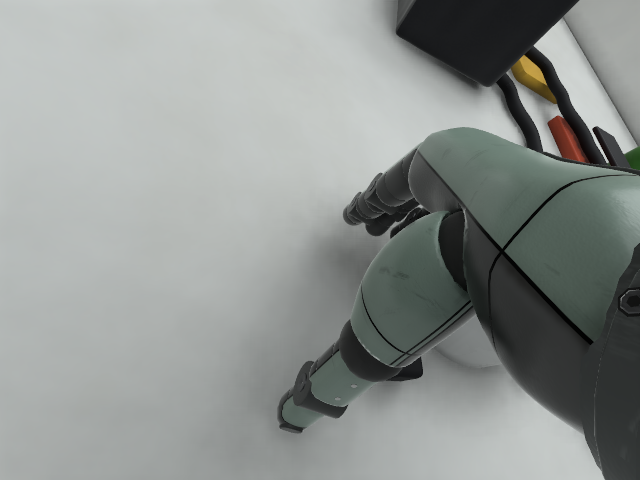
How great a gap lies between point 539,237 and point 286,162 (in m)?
0.20

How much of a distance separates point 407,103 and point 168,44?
0.734ft

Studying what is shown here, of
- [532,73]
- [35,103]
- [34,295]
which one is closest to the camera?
[34,295]

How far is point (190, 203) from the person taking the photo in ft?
0.64

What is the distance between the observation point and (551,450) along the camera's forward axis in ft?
0.80

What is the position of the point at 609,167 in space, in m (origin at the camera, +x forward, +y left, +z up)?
(0.073, -0.060, 0.015)

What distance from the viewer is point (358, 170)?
0.900 feet

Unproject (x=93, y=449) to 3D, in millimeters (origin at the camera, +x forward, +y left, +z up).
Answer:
(132, 85, -79)

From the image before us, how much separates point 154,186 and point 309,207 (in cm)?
9.4

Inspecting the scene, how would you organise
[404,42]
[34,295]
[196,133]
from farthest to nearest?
[404,42] → [196,133] → [34,295]

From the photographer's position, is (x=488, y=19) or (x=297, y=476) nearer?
(x=297, y=476)

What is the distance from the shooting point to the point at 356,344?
0.11 metres

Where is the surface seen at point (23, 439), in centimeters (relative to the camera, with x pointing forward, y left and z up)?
(12.5, 10.5, -7.0)

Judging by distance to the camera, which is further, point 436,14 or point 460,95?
point 460,95

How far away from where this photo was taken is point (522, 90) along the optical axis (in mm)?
540

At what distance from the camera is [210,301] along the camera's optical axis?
0.579 feet

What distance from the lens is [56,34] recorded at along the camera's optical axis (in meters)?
0.20

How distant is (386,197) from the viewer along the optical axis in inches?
6.50

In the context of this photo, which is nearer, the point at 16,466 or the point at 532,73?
the point at 16,466

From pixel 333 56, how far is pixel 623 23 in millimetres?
893

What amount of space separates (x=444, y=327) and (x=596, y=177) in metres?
0.05

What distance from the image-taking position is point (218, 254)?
0.621 ft

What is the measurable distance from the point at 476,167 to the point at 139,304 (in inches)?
5.87
